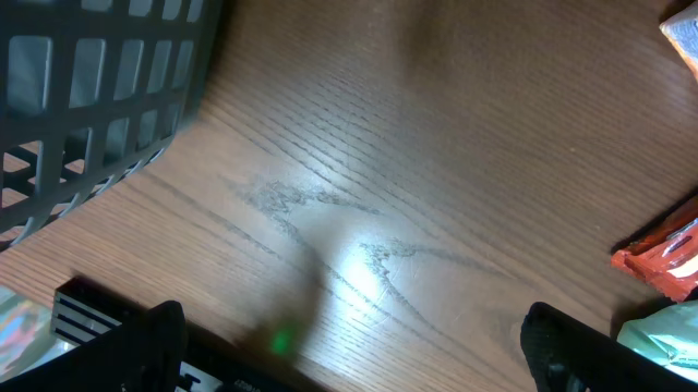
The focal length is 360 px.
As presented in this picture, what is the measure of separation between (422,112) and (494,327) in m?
0.18

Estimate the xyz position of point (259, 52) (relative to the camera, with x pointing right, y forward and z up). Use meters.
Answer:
(-0.062, 0.235, 0.096)

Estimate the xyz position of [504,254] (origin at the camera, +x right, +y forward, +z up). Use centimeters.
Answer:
(11.1, 25.6, -4.2)

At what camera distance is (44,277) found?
0.34m

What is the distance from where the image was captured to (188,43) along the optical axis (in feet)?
0.61

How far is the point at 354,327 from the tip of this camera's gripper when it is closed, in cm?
22.1

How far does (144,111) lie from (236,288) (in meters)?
0.18

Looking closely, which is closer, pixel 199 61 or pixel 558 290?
pixel 199 61

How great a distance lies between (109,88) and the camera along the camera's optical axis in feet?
0.47

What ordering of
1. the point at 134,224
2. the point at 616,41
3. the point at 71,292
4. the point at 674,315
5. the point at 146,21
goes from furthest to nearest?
the point at 71,292 → the point at 134,224 → the point at 674,315 → the point at 616,41 → the point at 146,21

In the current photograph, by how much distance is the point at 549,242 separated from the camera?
247 millimetres

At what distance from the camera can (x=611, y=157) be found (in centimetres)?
22.1

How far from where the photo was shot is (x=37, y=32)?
4.06 inches

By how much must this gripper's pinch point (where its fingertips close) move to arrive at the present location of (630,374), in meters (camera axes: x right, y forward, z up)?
(0.048, -0.036, 0.004)

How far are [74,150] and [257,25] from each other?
137mm

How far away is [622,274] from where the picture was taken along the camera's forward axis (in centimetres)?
24.6

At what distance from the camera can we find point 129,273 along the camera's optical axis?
0.32 meters

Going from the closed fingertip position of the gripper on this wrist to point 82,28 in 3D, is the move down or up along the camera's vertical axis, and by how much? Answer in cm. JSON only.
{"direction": "up", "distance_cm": 9.0}

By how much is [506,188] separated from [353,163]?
0.11 metres

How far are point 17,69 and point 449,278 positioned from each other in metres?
0.26

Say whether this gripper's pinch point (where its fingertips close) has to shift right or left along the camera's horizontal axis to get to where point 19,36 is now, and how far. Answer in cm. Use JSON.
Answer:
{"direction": "left", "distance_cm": 9.3}

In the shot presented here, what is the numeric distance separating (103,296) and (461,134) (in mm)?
352

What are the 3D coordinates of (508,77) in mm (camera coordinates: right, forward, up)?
(96, 215, 73)

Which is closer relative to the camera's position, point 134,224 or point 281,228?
point 281,228

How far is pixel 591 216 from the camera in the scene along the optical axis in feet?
0.77

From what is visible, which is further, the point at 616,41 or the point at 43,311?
the point at 43,311

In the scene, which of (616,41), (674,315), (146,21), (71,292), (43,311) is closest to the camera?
(146,21)
